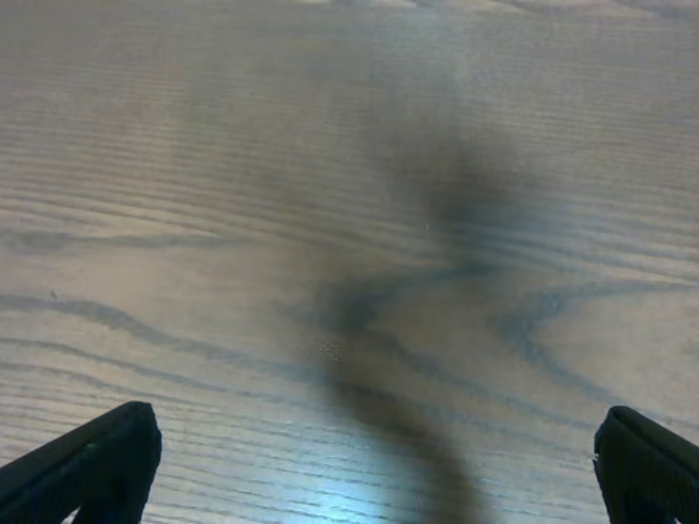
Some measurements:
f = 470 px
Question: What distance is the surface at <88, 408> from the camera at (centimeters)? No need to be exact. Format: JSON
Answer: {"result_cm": 27}

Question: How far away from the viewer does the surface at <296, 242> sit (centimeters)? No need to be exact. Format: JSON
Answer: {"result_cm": 28}

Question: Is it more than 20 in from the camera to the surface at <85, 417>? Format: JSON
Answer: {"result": false}

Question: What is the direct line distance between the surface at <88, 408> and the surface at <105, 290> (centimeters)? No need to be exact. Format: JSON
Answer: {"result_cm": 7}

